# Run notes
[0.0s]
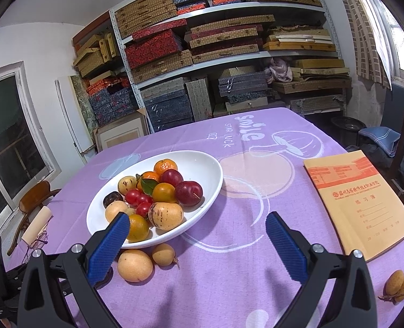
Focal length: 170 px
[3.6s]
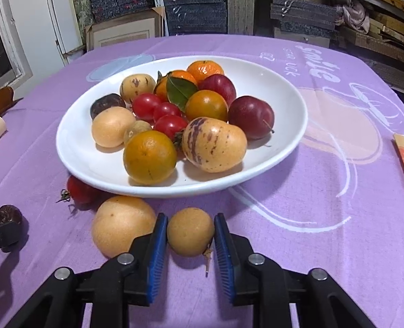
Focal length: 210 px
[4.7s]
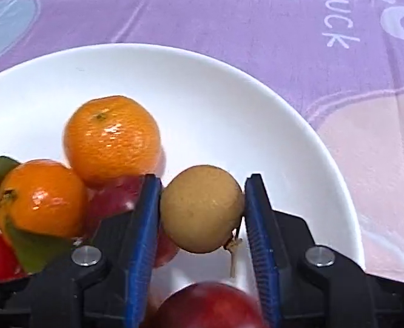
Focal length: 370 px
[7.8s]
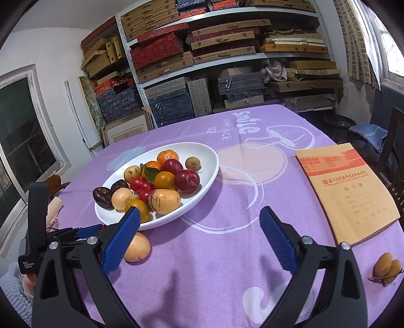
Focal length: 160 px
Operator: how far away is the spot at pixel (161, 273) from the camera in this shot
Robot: From where the picture was taken, the spot at pixel (161, 273) is about 15.5 centimetres away.
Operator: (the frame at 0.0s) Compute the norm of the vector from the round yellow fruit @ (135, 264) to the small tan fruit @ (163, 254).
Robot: Going straight from the round yellow fruit @ (135, 264) to the small tan fruit @ (163, 254) covers 3.8 centimetres.
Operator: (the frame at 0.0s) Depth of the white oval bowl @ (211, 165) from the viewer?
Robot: The depth of the white oval bowl @ (211, 165) is 30.4 centimetres.
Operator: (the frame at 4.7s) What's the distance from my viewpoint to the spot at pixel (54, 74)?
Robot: From where the picture was taken, the spot at pixel (54, 74) is about 21.8 centimetres away.
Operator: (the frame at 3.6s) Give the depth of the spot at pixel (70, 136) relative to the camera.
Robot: The distance between the lens and the spot at pixel (70, 136) is 18.1 centimetres.
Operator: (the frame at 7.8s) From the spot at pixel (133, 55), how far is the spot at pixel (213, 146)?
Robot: The distance from the spot at pixel (133, 55) to the spot at pixel (213, 146) is 126.3 centimetres.
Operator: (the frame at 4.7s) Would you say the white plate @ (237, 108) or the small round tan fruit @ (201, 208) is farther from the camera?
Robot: As for the white plate @ (237, 108) and the small round tan fruit @ (201, 208), the farther away is the white plate.
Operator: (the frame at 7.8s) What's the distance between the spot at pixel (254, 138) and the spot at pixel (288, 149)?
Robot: Taking depth into account, the spot at pixel (254, 138) and the spot at pixel (288, 149) are 10.4 centimetres apart.
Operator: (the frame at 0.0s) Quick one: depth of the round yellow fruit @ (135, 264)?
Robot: The round yellow fruit @ (135, 264) has a depth from the camera of 15.5 centimetres.
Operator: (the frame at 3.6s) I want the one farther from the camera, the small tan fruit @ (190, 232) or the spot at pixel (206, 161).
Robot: Checking the small tan fruit @ (190, 232) against the spot at pixel (206, 161), the farther from the camera turns out to be the spot at pixel (206, 161).
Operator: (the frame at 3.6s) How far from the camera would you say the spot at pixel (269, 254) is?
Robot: The spot at pixel (269, 254) appears at a camera distance of 12.6 centimetres.
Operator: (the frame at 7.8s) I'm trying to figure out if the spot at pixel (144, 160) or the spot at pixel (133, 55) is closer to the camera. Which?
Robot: The spot at pixel (144, 160) and the spot at pixel (133, 55) differ in depth, and the closer of them is the spot at pixel (144, 160).
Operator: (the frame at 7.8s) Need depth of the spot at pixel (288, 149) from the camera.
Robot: The z-distance from the camera to the spot at pixel (288, 149) is 30.1 centimetres.
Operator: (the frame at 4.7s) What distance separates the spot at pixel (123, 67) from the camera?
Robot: The spot at pixel (123, 67) sits 21.6 centimetres from the camera.
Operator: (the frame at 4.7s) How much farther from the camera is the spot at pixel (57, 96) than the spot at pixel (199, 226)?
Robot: The front-to-back separation from the spot at pixel (199, 226) back to the spot at pixel (57, 96) is 10.6 centimetres.
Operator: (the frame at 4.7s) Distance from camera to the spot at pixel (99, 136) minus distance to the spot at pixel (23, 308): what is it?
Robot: Measured from the camera, the spot at pixel (99, 136) sits behind the spot at pixel (23, 308) by 8.8 centimetres.
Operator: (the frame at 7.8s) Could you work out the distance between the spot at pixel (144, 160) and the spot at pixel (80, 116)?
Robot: The 3D distance between the spot at pixel (144, 160) and the spot at pixel (80, 116) comes to 149.4 centimetres.
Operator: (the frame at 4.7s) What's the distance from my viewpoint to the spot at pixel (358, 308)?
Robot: The spot at pixel (358, 308) is at a depth of 6.7 centimetres.
